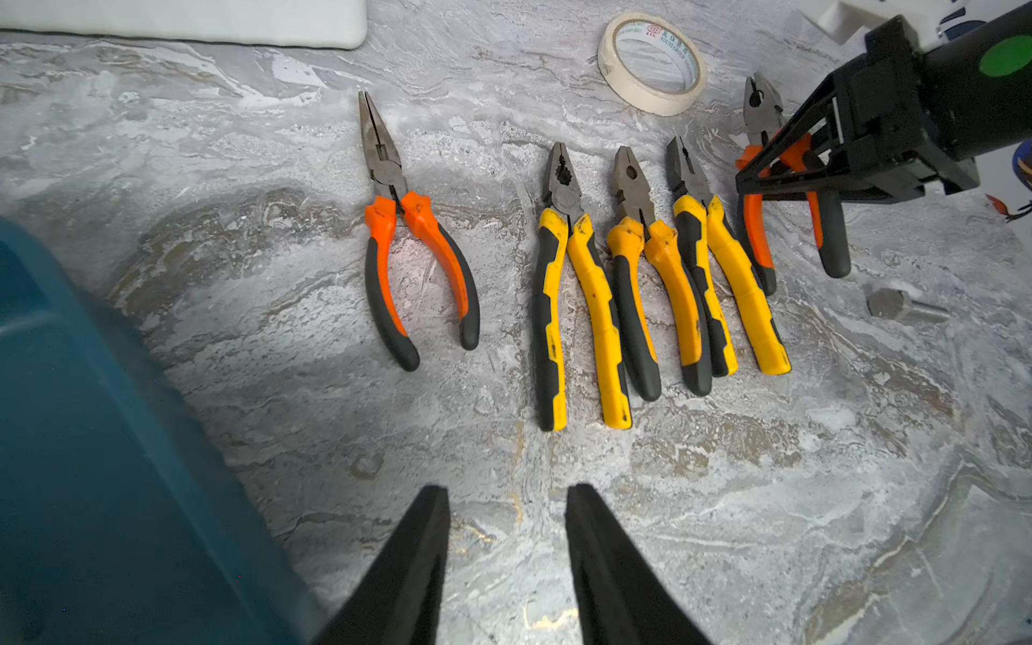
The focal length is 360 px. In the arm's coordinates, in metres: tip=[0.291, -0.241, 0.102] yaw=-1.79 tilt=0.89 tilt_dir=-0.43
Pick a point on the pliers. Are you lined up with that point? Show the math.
Pliers: pixel (395, 200)
Spot straight below the gripper: (463, 488)
Offset right in the picture ≈ -0.047 m
Offset up in the picture ≈ 0.142 m
Picture right, in the arm's axes = (cos(yaw), sin(yaw)) = (cos(-1.79), sin(-1.79)) = (-0.217, -0.976)
Picture up, in the arm's axes = (-sin(yaw), cos(yaw)) = (0.976, -0.217)
Move = offset right · picture right + offset up · picture up = -0.047 · (-0.217, -0.976) + 0.142 · (0.976, -0.217) = (0.149, 0.015) m
New position = tip + move = (0.291, -0.241) + (0.149, 0.015) = (0.440, -0.226) m
Length of the move = √(0.149² + 0.015²) = 0.150 m
Lined up (within 0.02 m)? 0.150 ≥ 0.02, so no
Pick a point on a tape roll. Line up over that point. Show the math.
Tape roll: pixel (632, 25)
Spot straight below the gripper: (463, 488)
Offset right in the picture ≈ 0.132 m
Offset up in the picture ≈ 0.344 m
Picture right, in the arm's axes = (cos(yaw), sin(yaw)) = (cos(-1.79), sin(-1.79)) = (-0.217, -0.976)
Picture up, in the arm's axes = (-sin(yaw), cos(yaw)) = (0.976, -0.217)
Move = offset right · picture right + offset up · picture up = 0.132 · (-0.217, -0.976) + 0.344 · (0.976, -0.217) = (0.307, -0.203) m
New position = tip + move = (0.291, -0.241) + (0.307, -0.203) = (0.598, -0.444) m
Length of the move = √(0.307² + (-0.203)²) = 0.368 m
Already lined up (within 0.02 m)? 0.368 ≥ 0.02, so no
